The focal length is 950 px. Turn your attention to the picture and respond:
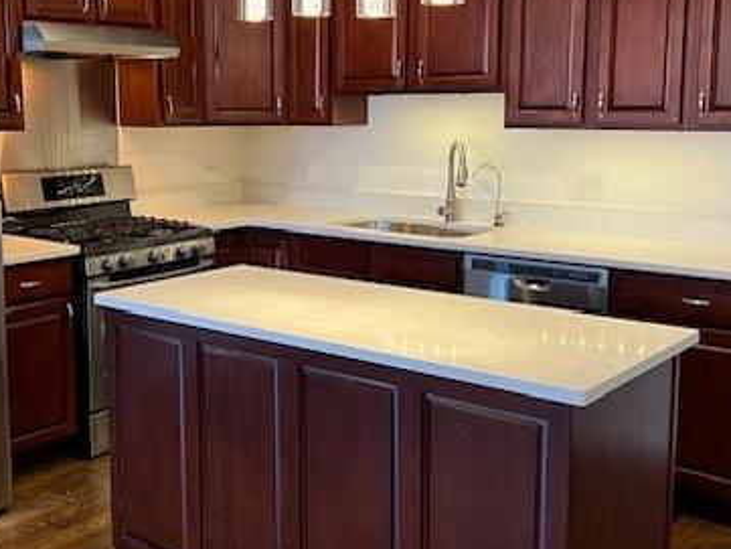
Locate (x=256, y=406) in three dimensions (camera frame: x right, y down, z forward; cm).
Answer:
(-29, 34, 249)

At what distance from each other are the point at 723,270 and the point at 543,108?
1.03 meters

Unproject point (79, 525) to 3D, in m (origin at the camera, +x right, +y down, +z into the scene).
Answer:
(-1.01, 0.89, 3.34)

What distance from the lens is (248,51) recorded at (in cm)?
465

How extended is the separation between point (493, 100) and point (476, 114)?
0.10 metres

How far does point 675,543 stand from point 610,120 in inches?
61.9

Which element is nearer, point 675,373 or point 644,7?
point 675,373

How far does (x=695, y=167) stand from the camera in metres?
3.98

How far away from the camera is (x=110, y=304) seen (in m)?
2.69

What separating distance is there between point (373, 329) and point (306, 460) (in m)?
0.37

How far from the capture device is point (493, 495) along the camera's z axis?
2.12 meters

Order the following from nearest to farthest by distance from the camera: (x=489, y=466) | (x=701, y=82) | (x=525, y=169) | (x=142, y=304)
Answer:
(x=489, y=466) < (x=142, y=304) < (x=701, y=82) < (x=525, y=169)

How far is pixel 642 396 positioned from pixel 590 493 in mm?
303

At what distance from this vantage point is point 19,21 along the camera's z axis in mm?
3796

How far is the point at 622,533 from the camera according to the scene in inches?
88.9

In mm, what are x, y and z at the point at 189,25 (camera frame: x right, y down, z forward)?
(-861, -1221, 4566)

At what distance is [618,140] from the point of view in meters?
4.15

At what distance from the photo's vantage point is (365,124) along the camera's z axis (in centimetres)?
491

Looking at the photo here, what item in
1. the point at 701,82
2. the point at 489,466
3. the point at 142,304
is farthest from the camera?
the point at 701,82

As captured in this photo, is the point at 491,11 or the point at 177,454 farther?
the point at 491,11

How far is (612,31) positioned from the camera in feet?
12.3

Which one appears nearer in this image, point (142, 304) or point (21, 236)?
point (142, 304)

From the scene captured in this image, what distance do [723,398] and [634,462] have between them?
1.33 metres
